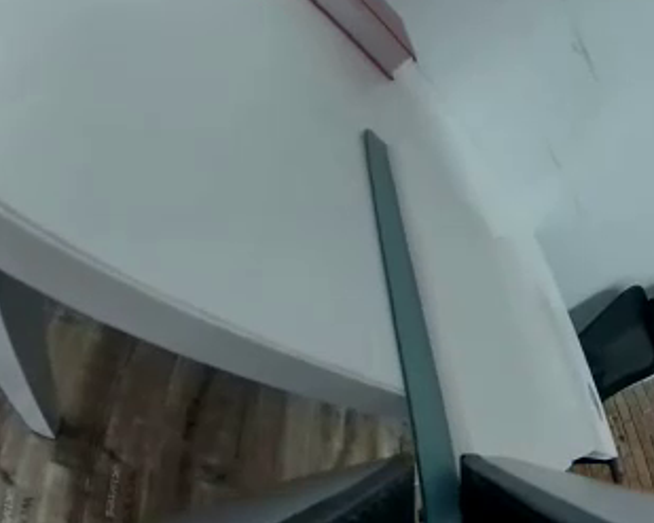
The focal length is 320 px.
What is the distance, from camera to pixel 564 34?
1.370 feet

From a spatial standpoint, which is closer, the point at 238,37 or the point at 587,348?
the point at 238,37

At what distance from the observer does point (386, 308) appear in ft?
0.437

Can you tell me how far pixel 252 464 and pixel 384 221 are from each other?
2.474ft

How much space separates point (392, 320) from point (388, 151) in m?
0.127

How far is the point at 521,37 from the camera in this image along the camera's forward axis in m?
0.446

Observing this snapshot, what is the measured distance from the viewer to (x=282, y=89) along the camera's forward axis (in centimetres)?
16.6

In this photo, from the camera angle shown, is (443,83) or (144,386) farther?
(144,386)

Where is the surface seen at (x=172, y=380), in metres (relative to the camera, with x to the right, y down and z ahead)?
(-0.355, 0.250, 0.697)

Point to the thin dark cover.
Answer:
(401, 295)

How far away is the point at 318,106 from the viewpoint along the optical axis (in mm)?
178

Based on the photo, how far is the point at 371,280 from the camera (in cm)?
13.7

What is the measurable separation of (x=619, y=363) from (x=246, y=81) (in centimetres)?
140.5

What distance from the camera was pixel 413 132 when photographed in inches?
11.43

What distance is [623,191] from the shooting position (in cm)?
58.6

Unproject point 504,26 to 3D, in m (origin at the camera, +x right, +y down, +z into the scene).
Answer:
(0.272, -0.425, 0.443)

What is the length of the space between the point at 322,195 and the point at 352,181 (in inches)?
0.91

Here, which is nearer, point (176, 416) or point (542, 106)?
point (542, 106)
